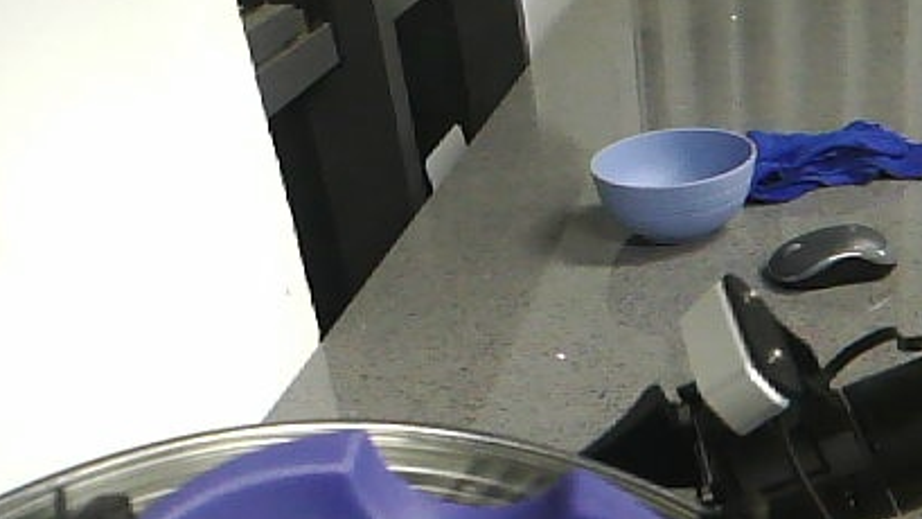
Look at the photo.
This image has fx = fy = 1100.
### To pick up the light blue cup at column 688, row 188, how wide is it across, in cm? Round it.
13 cm.

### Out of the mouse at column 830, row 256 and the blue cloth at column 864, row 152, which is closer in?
The mouse.

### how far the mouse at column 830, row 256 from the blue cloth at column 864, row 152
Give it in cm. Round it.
23 cm.

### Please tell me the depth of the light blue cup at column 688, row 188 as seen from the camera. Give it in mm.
923 mm.

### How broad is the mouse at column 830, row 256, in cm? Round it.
4 cm.

